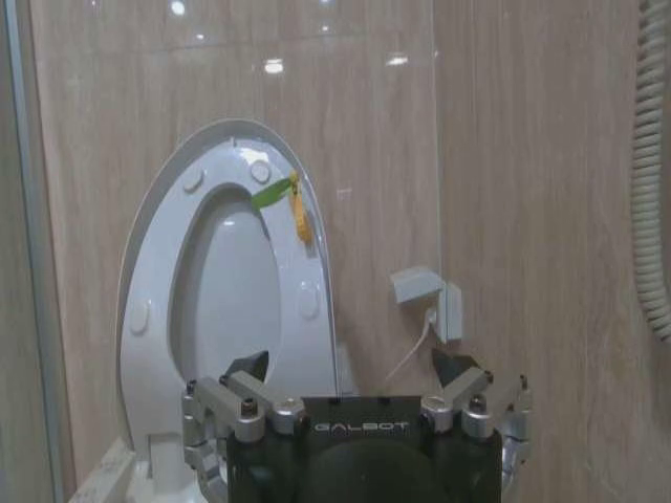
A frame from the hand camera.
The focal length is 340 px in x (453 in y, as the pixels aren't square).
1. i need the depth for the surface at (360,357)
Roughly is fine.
~88 centimeters
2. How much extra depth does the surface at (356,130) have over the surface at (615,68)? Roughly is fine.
~54 centimeters
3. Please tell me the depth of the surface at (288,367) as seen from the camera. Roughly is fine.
~56 centimeters
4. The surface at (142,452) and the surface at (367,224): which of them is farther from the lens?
the surface at (367,224)
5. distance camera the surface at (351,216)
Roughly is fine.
~87 centimeters
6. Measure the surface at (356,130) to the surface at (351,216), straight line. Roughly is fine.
~17 centimeters
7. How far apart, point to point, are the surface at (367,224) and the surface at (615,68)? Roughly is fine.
~58 centimeters
